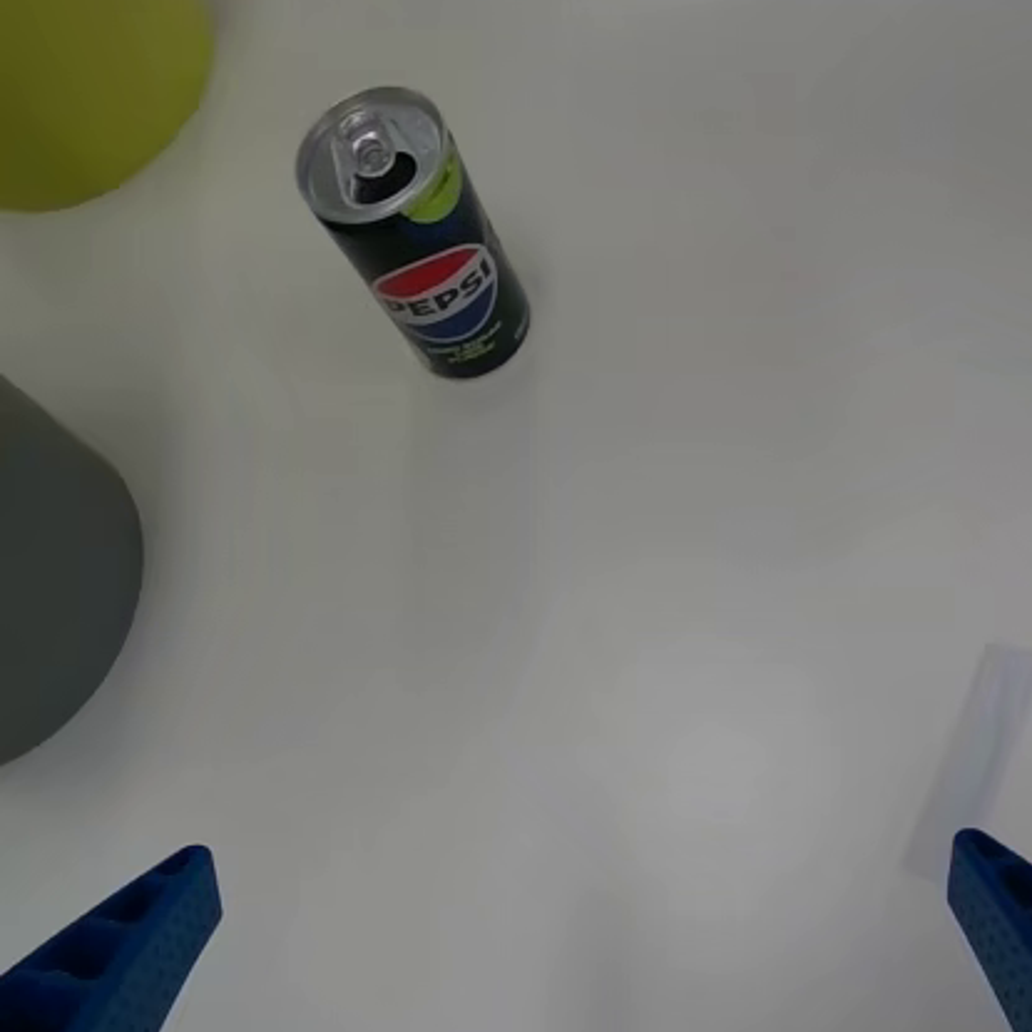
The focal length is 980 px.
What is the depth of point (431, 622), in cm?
37.3
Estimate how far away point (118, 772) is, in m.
0.383
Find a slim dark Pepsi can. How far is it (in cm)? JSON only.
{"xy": [416, 234], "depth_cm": 31.5}
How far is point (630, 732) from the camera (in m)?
0.345
